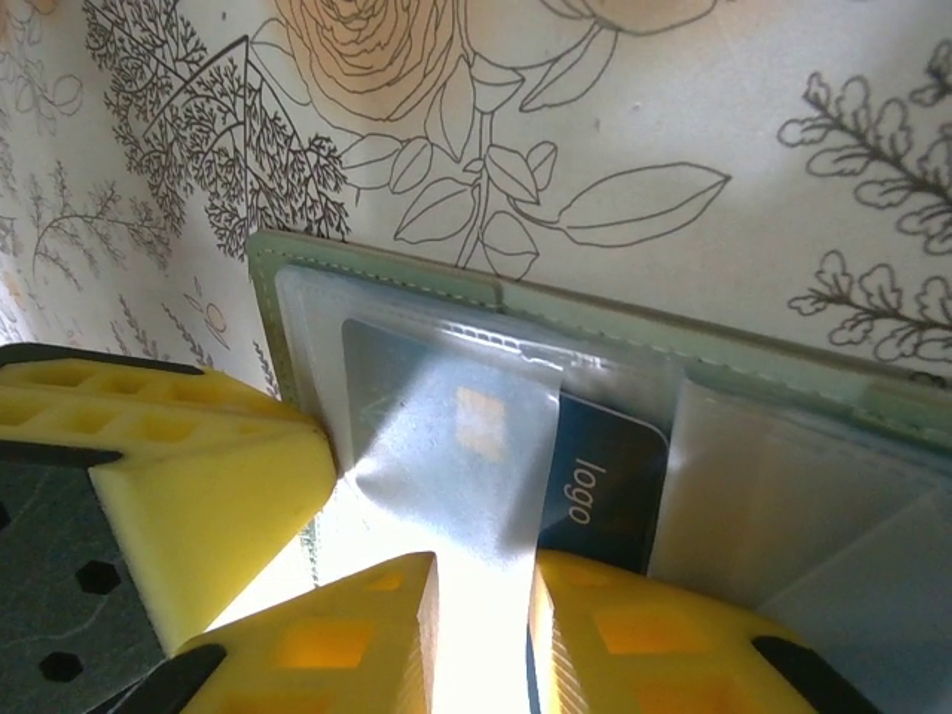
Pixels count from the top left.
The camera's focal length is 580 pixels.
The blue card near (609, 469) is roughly 1.6 centimetres across.
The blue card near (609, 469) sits 7.7 centimetres from the camera.
